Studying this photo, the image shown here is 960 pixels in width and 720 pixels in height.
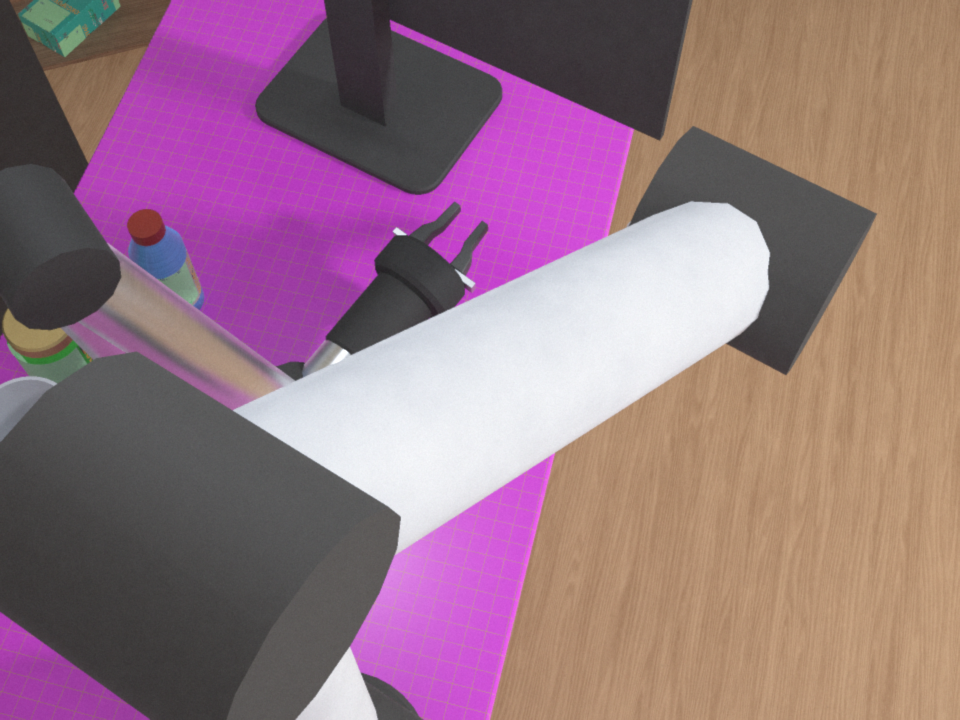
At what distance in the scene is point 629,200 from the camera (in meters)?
2.219

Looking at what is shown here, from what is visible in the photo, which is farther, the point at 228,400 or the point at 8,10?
the point at 8,10

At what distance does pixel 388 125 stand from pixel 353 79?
63 mm

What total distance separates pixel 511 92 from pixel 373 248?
23.8 centimetres

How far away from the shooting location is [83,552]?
1.301 feet

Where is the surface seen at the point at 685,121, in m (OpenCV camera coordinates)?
(0.402, -0.467, 2.306)

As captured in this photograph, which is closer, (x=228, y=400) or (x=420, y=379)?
(x=420, y=379)

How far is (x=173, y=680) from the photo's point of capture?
39.0 cm

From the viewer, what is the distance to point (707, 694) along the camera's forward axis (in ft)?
5.881

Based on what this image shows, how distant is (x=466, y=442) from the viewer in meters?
0.493

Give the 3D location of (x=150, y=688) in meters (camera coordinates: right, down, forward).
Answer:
(-0.111, 0.110, 0.396)

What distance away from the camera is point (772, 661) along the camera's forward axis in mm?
1816

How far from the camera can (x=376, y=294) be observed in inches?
39.71

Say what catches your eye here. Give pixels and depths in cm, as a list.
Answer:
- monitor (460,97): 122.2 cm

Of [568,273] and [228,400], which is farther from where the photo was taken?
[228,400]

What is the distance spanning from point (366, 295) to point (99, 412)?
1.979 feet

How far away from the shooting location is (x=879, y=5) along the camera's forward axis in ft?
8.028

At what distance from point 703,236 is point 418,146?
0.603 m
